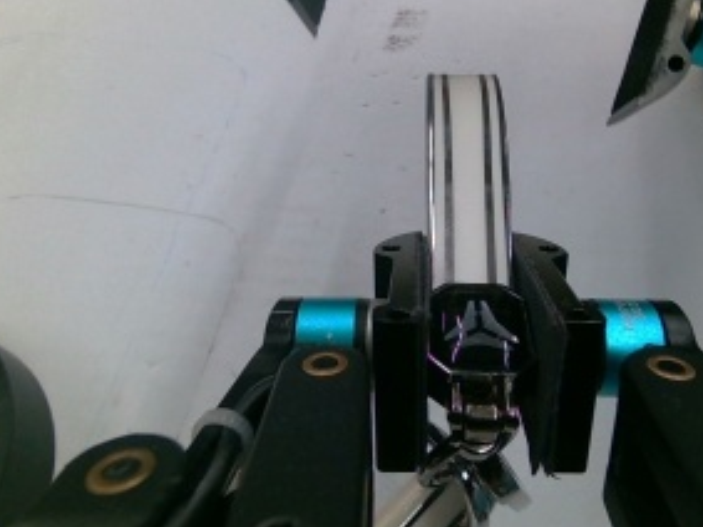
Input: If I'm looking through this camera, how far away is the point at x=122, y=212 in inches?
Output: 11.6 inches.
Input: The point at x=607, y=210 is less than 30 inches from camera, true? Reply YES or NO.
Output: YES.
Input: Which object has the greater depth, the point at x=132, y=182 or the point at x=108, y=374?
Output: The point at x=132, y=182.
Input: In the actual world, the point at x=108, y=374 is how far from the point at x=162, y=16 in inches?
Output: 10.4 inches.
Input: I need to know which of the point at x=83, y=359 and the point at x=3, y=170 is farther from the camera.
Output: The point at x=3, y=170.
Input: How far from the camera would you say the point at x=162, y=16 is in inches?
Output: 15.2 inches.
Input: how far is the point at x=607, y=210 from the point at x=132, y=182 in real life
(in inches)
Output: 10.2 inches.
